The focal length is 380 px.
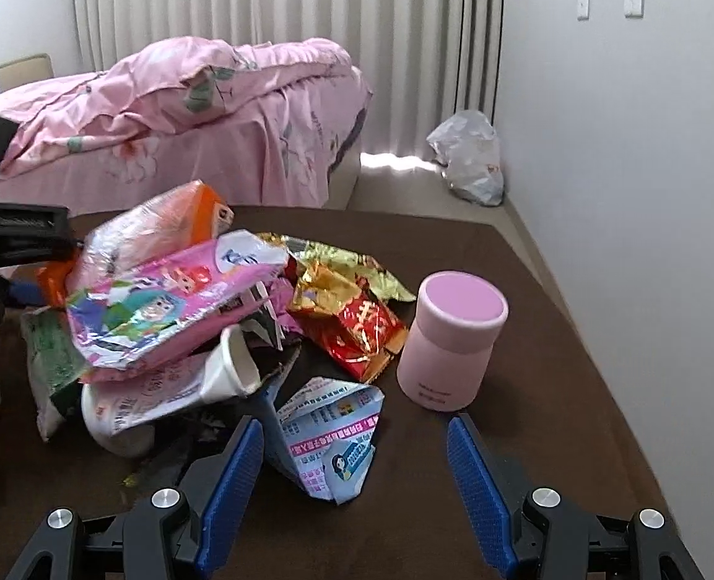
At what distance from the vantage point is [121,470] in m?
0.15

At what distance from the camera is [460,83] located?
1864 millimetres

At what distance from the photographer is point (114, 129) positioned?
42.9 centimetres

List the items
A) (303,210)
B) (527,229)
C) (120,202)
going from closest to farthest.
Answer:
(303,210)
(120,202)
(527,229)

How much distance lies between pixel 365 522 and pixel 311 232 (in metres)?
0.28

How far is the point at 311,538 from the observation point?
5.64 inches

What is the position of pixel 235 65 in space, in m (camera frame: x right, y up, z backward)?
(-0.156, 0.297, -0.422)

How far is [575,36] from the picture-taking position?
34.18 inches

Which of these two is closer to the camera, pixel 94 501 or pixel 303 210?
pixel 94 501

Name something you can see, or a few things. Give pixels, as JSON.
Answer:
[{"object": "crumpled clear plastic bag", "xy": [469, 158]}]

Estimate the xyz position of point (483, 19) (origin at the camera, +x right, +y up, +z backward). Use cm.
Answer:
(68.0, 149.6, -162.4)

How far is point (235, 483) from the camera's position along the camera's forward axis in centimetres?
8.4

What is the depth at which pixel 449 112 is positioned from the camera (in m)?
1.96

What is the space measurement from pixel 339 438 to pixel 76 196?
588 millimetres

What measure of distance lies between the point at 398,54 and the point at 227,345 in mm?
2159

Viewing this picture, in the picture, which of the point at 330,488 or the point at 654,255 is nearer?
the point at 330,488

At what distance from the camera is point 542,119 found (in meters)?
1.23

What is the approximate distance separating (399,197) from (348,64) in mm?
701
